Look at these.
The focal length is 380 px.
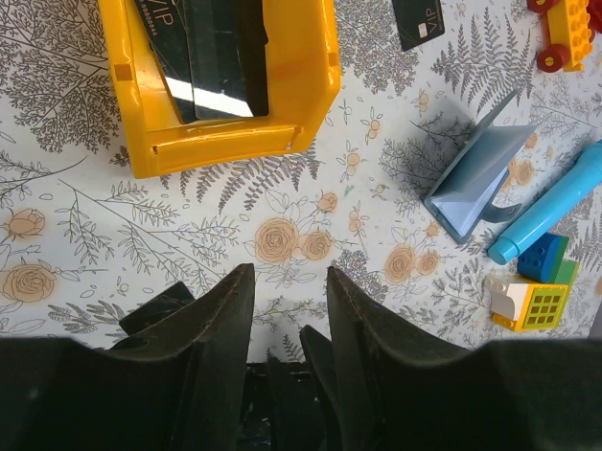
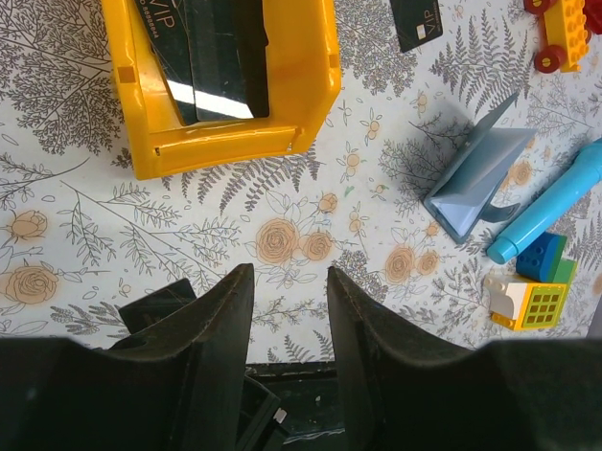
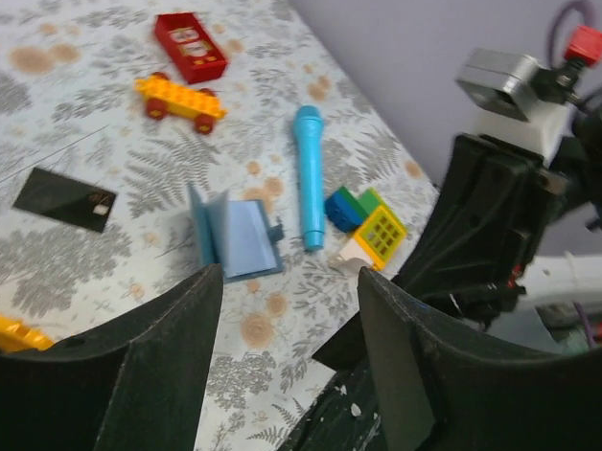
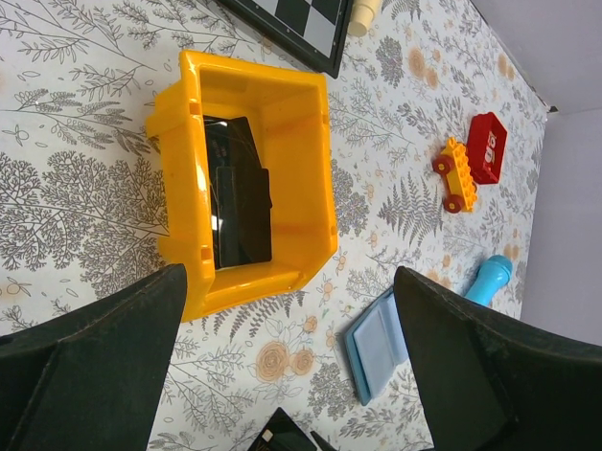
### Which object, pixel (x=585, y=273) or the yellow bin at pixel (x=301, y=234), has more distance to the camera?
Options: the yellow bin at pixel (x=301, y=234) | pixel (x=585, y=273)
pixel (x=585, y=273)

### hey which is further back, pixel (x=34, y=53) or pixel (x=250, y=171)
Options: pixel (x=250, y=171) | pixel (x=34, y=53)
pixel (x=250, y=171)

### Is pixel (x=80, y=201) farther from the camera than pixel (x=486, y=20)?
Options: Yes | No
No

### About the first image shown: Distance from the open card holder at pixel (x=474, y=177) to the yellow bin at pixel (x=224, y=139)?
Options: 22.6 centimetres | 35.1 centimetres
22.6 centimetres

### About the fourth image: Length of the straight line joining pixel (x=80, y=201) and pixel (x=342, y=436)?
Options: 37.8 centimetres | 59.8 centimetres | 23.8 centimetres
37.8 centimetres

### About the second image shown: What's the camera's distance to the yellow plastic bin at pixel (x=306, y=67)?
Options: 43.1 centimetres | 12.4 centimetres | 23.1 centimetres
23.1 centimetres

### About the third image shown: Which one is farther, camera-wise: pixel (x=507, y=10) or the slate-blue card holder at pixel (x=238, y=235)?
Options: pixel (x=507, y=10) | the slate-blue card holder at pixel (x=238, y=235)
pixel (x=507, y=10)

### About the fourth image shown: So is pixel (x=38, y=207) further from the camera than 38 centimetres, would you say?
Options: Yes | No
No

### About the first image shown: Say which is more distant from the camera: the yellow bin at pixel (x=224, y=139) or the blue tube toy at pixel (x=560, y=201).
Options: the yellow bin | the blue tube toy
the blue tube toy

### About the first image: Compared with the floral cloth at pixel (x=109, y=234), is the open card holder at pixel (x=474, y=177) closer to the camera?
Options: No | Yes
No

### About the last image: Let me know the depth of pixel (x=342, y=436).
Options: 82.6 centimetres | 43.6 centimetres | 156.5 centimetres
43.6 centimetres

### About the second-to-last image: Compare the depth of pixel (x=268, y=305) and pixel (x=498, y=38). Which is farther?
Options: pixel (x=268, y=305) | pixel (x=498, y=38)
pixel (x=498, y=38)

